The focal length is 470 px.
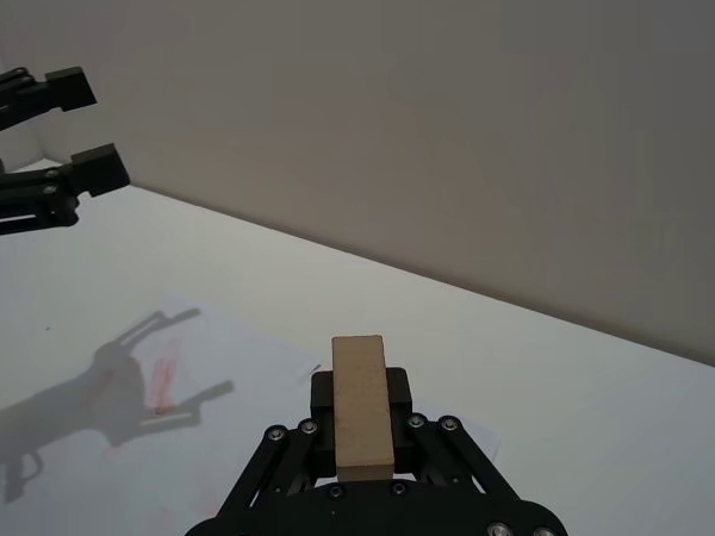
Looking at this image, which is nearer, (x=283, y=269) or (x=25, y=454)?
(x=25, y=454)

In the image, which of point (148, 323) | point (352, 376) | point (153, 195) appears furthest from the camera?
point (153, 195)

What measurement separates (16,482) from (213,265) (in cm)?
20.4

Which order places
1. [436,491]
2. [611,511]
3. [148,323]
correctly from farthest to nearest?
[148,323], [611,511], [436,491]

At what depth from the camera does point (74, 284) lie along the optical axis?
0.403m

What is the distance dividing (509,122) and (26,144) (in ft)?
2.060

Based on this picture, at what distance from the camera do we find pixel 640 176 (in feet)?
0.892

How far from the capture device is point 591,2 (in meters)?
0.236

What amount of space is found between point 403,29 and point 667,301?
9.69 inches

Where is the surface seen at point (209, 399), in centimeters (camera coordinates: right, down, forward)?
(-10.0, 8.9, 31.4)

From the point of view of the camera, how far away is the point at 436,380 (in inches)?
12.40

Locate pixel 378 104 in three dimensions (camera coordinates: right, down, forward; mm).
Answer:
(15, -117, 332)

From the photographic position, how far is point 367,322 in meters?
0.355

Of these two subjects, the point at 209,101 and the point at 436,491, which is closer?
the point at 436,491

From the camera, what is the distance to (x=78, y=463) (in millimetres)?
289

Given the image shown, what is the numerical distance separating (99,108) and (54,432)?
1.181 ft

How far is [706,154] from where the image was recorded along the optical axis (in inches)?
9.80

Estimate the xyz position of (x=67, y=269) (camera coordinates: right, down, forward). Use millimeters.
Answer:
(-264, 2, 418)

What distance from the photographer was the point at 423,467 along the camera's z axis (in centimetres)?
13.4

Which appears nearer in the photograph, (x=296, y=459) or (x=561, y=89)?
(x=296, y=459)

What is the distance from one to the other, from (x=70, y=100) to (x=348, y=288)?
0.228 metres

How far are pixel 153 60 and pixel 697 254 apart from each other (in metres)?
0.455

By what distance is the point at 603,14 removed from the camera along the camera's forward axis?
23.7 cm
